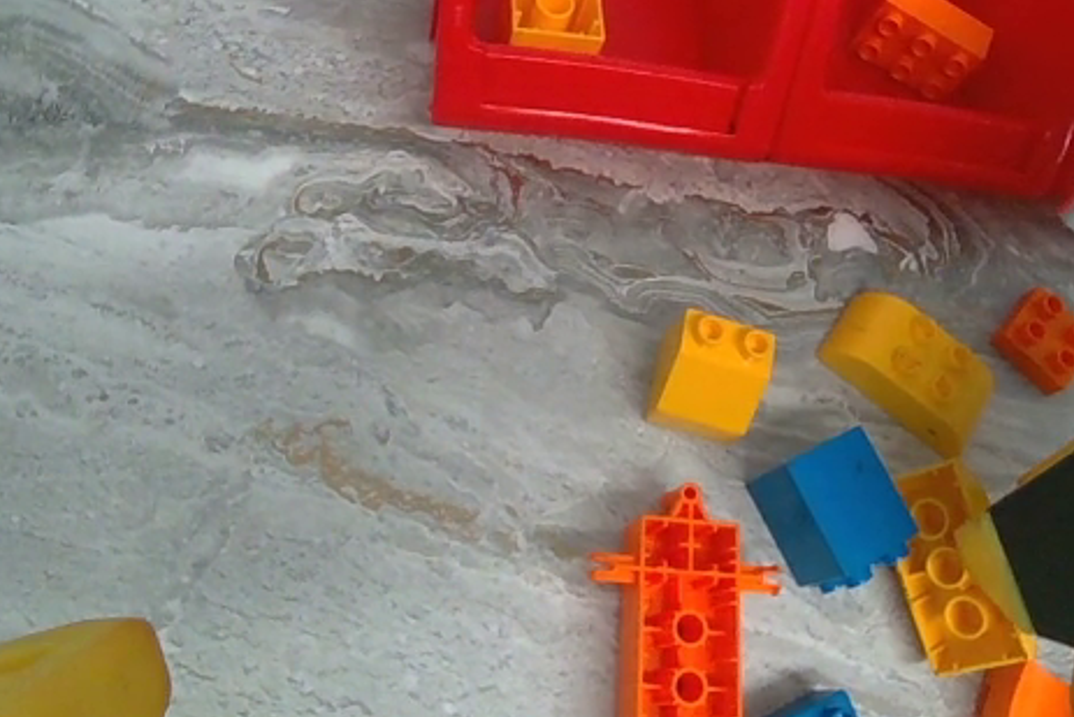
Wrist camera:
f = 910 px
Q: If the blue brick at column 836, row 516 tows the small orange brick at column 1047, row 342 behind it, which way is the pair heading in the image, right or left?
A: Left
Q: Which way could the small orange brick at column 1047, row 342 slide in the image and risk hitting the blue brick at column 836, row 516, right or left?
A: Left
